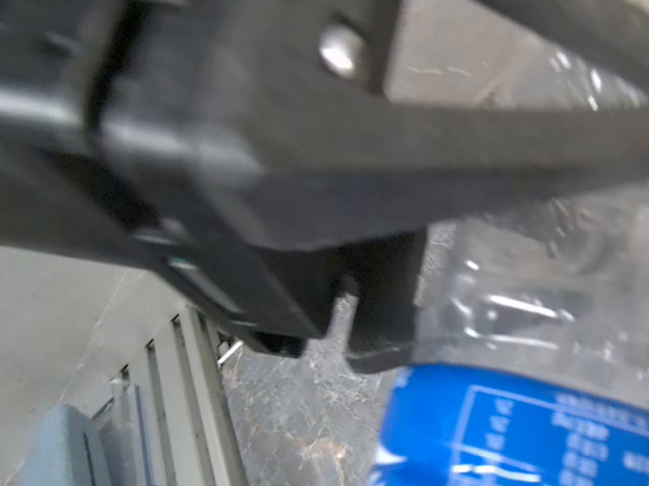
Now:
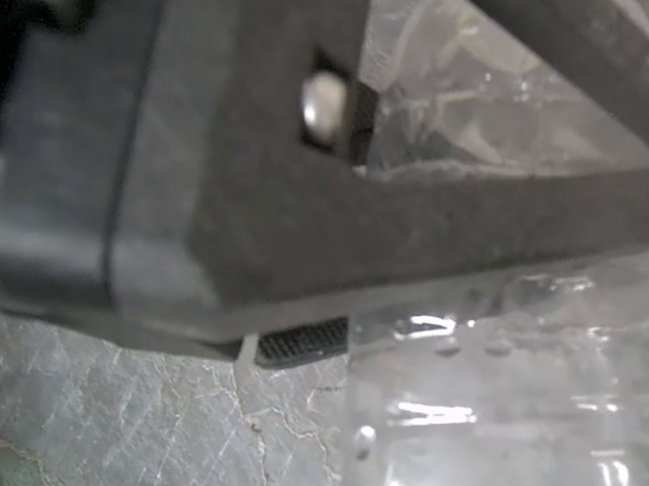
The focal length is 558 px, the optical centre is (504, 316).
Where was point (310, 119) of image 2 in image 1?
moved
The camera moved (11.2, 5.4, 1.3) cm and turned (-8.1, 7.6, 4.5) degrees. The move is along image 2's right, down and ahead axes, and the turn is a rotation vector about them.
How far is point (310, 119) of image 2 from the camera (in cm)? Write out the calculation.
In image 1: it moved, so can't triangulate
Estimated depth: about 5.8 cm
